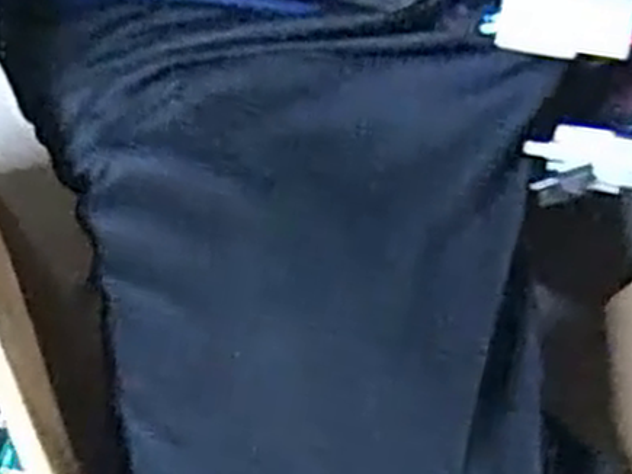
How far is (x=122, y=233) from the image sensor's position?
443mm

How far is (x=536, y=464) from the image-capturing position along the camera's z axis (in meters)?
0.340

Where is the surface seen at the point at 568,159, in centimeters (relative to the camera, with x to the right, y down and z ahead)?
(7.7, -2.3, 35.7)

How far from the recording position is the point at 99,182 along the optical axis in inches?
18.09

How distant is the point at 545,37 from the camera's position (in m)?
0.285

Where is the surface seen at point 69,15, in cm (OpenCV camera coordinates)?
(-10.4, -9.3, 49.1)

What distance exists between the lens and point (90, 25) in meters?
0.488

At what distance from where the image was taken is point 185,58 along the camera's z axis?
0.474 m

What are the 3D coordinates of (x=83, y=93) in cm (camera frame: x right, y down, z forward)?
(-9.6, -5.9, 47.9)

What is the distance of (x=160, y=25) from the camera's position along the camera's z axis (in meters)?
0.482

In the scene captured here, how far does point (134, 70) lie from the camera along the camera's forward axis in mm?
475

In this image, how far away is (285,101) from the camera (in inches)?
17.62
